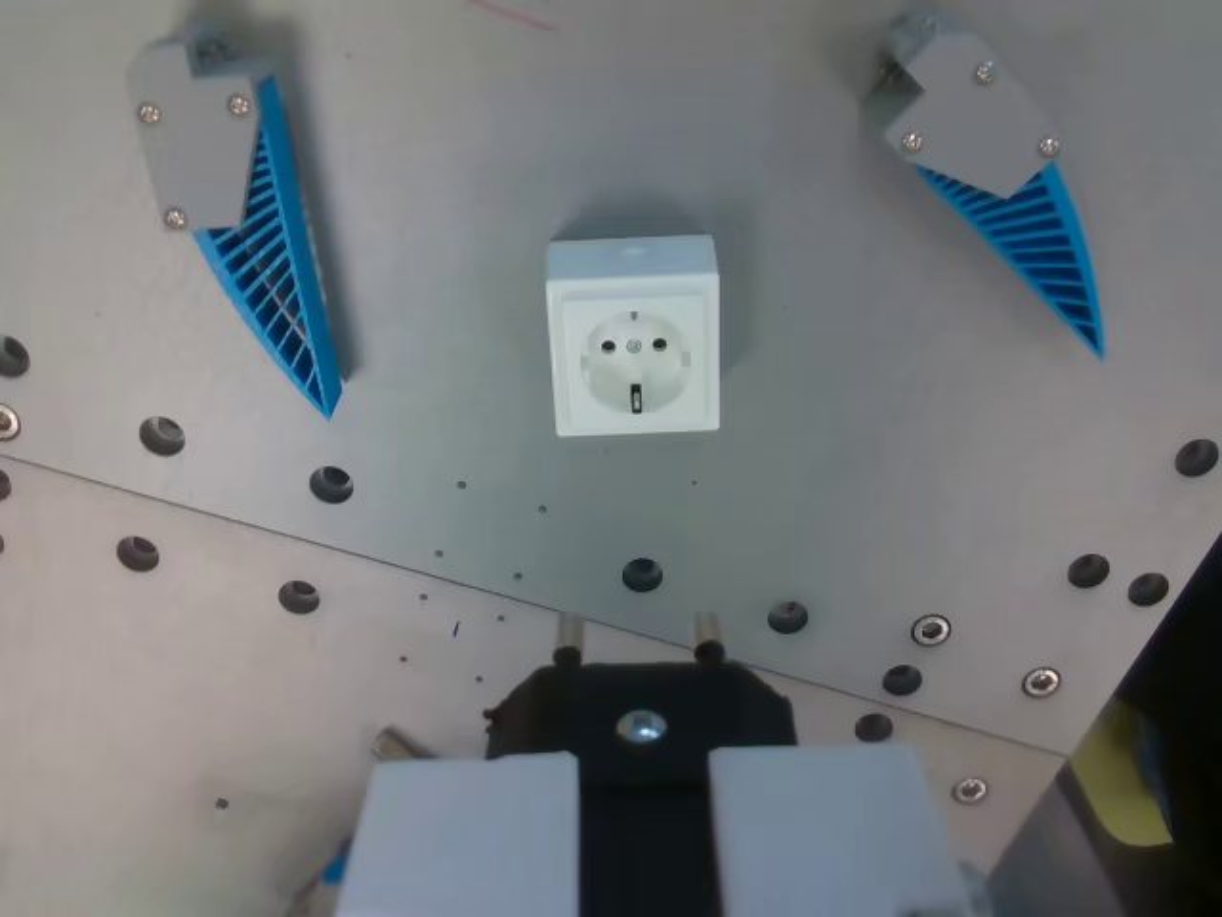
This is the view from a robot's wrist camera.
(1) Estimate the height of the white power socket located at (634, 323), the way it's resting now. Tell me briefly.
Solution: I'd say 49 millimeters.
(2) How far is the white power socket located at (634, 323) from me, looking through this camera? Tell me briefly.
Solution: 422 millimeters from the camera.
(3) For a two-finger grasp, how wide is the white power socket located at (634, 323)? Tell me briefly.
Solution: That'd be about 60 millimeters.
